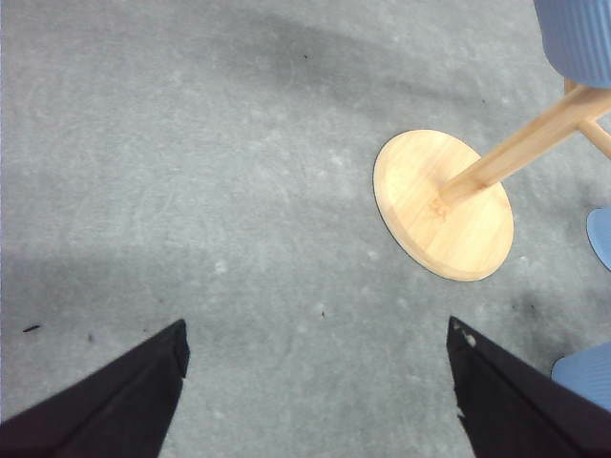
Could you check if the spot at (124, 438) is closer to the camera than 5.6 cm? no
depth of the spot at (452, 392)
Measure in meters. 0.331 m
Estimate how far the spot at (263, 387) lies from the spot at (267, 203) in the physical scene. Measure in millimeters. 132 mm
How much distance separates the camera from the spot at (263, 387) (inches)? 10.8 in
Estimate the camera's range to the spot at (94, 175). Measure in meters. 0.282 m
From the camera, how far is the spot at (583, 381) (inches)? 13.9 in
